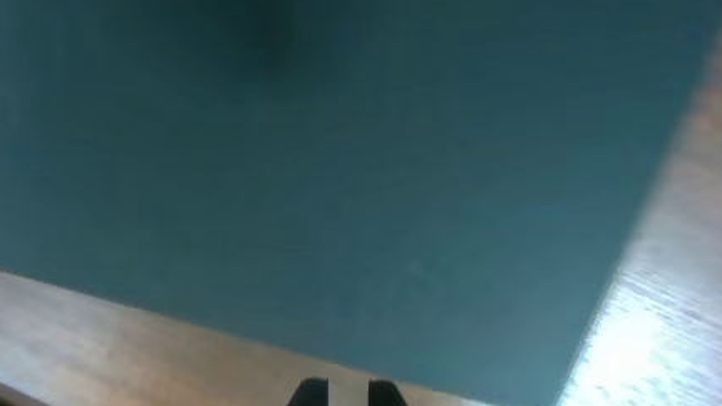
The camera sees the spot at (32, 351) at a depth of 32cm.
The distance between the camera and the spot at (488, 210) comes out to 14cm.
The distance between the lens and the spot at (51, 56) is 15cm.
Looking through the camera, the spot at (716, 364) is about 24cm away.
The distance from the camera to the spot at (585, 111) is 13cm.
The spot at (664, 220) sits 22cm from the camera.
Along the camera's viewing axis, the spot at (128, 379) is 31cm out.
